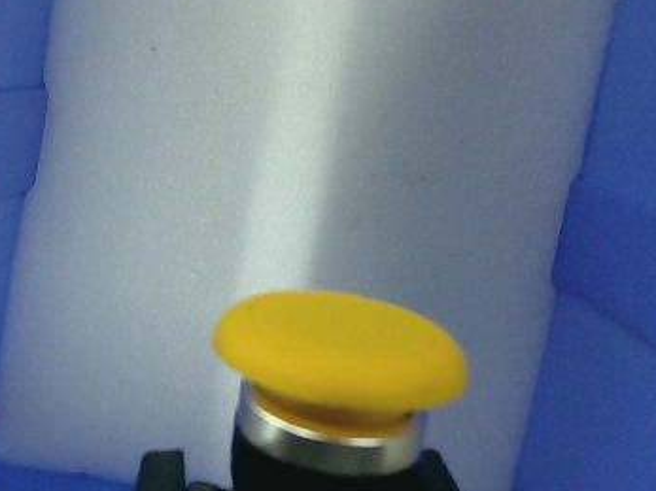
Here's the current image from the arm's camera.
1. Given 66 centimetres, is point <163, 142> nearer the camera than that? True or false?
True.
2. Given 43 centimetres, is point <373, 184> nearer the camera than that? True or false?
True.
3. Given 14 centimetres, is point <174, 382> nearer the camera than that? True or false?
False.
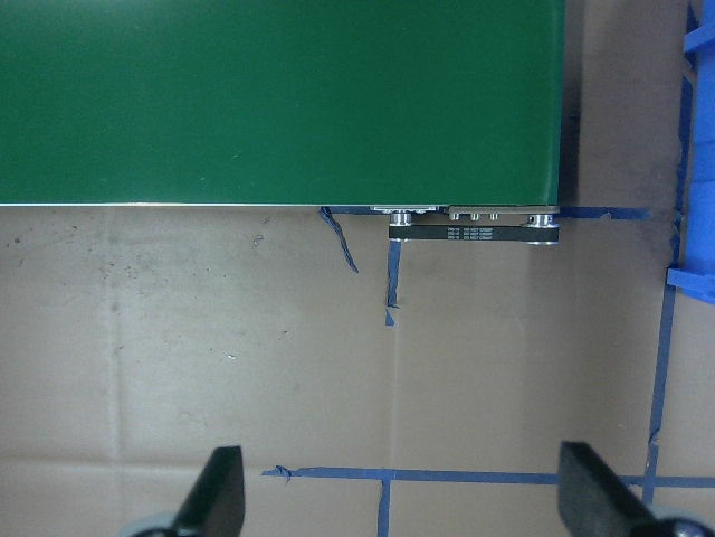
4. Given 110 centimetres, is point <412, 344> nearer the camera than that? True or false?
True.
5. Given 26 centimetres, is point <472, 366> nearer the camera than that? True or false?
False.
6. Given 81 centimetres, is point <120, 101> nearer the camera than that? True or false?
True.
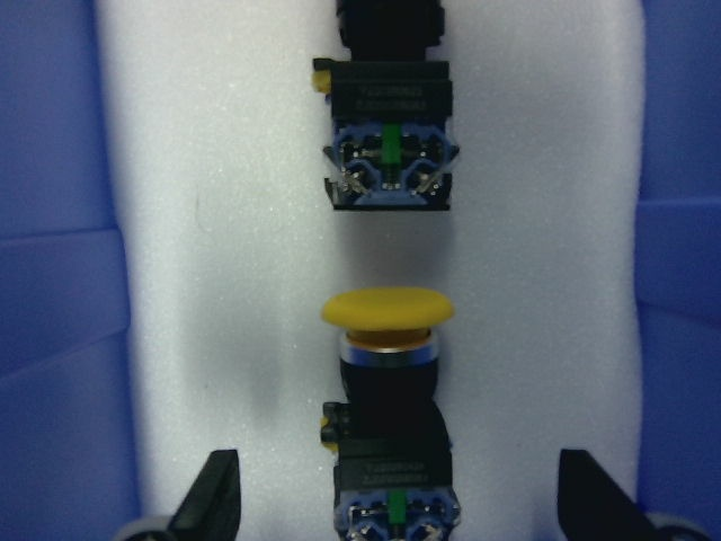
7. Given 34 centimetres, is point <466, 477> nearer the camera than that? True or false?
True.
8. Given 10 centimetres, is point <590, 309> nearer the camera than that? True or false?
False.
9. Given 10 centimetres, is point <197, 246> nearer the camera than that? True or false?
False.
